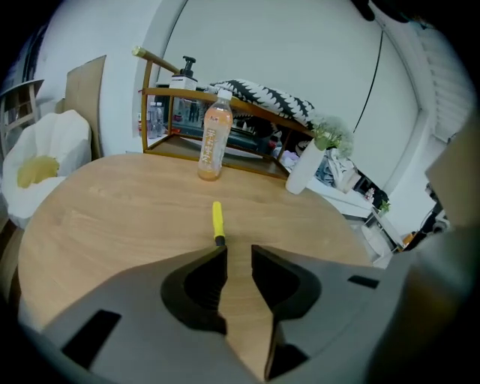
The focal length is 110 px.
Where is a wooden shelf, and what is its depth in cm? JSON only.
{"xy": [261, 112], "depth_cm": 30.7}
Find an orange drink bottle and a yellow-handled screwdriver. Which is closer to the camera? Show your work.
Orange drink bottle: at (213, 144), depth ≈ 24.1 cm
Yellow-handled screwdriver: at (217, 221), depth ≈ 19.3 cm
Comparison: 19.3 < 24.1
Closer: yellow-handled screwdriver
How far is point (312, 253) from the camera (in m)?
0.203
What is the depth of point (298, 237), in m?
0.231
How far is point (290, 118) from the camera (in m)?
0.306
